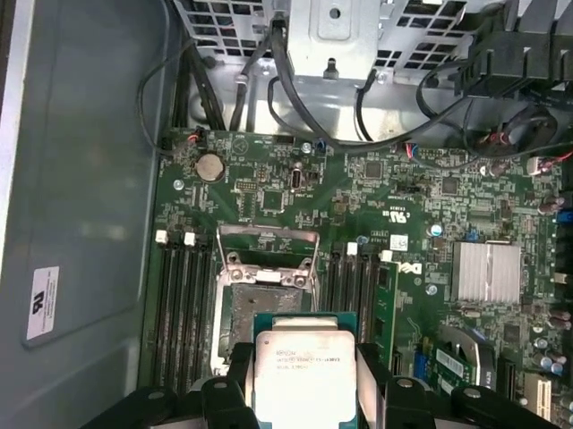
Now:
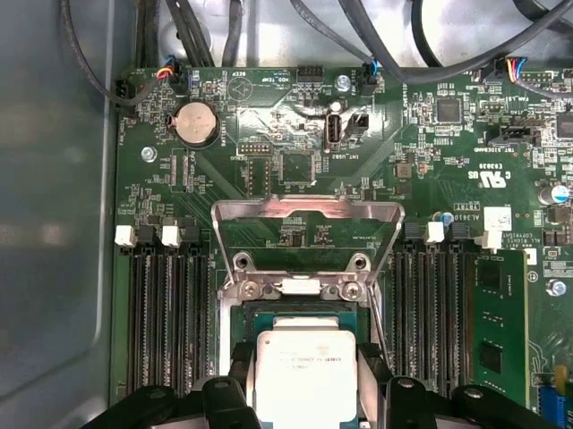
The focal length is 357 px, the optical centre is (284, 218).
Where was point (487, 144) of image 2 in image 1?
[396, 194]
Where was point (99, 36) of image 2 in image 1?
[153, 109]
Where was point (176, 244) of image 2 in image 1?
[193, 244]
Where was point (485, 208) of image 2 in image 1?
[391, 235]
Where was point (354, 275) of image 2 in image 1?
[302, 272]
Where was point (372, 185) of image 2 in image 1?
[319, 215]
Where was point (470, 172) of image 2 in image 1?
[384, 211]
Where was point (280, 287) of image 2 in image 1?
[255, 275]
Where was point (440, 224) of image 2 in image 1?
[356, 244]
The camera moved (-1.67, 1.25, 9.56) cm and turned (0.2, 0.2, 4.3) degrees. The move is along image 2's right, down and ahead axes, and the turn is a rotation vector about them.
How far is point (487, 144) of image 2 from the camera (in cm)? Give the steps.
In image 1: (396, 194)
Lens distortion: small
Corrected for the turn = (396, 194) rotated by (-0.2, -0.2, -4.3) degrees = (393, 187)
Parallax in x = 393 - 487 = -94 px
Pixels from centre = 393 - 284 = 109 px
Depth = (focal length * move right - pixels from centre * move ahead) / parallax = (357 * (-1.67) - 109 * 9.56) / (-94) = (-596.19 - 1042.04) / (-94) = -1638.23 / (-94) = 17.4 cm
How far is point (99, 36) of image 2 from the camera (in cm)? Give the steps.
In image 1: (153, 109)
Lens distortion: small
Corrected for the turn = (153, 109) rotated by (-0.2, -0.2, -4.3) degrees = (144, 120)
Parallax in y = 120 - 36 = 84 px
Pixels from centre = 120 - 218 = -98 px
Depth = (focal length * move down - pixels from centre * move ahead) / parallax = (357 * 1.25 - (-98) * 9.56) / 84 = (446.25 - (-936.88)) / 84 = 1383.13 / 84 = 16.5 cm
